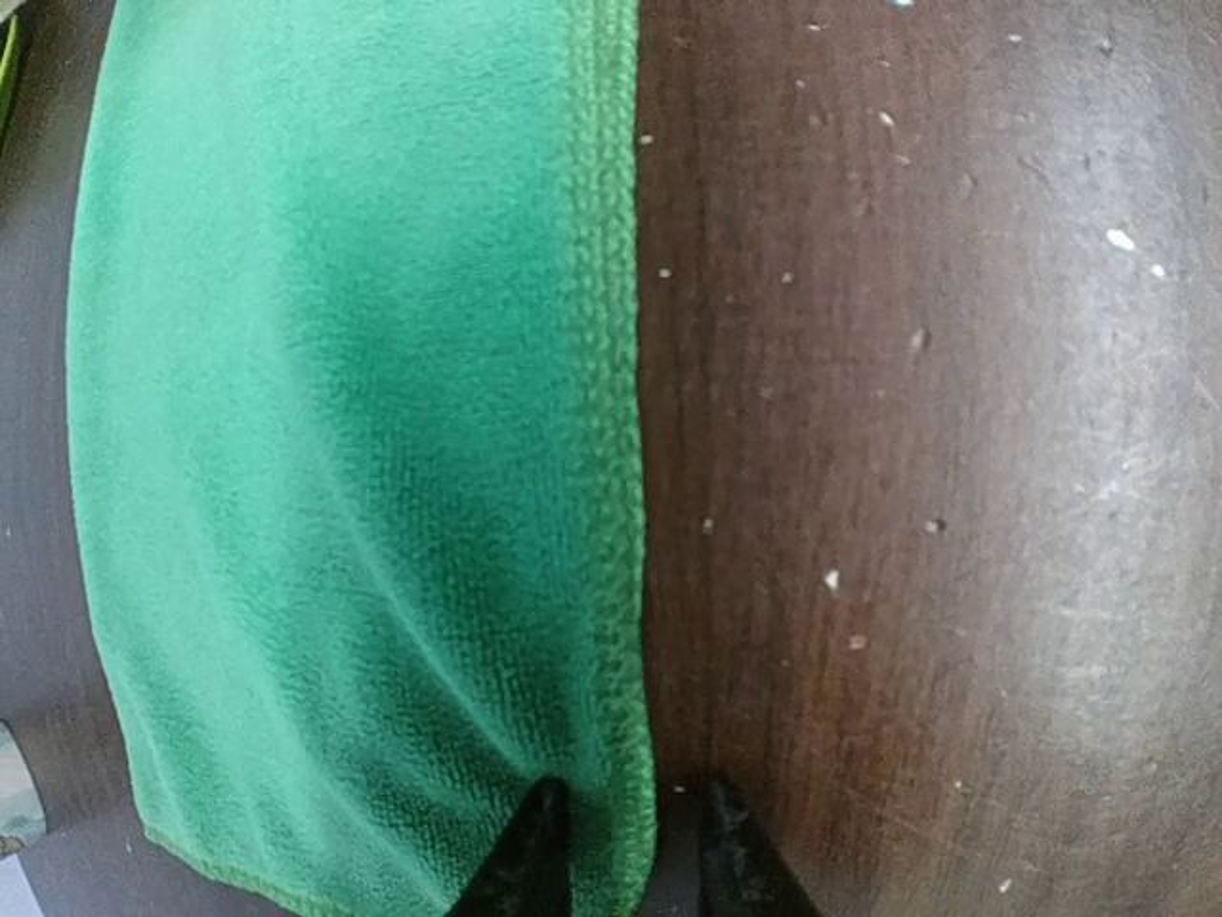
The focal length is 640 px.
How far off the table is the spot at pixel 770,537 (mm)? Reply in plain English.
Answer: Its height is 0 millimeters.
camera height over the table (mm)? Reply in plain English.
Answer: The camera is at 90 millimeters.
